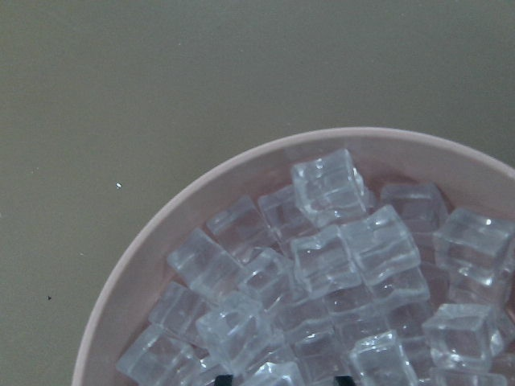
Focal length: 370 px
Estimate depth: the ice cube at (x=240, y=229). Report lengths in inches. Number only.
7

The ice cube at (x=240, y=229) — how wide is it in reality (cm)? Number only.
2

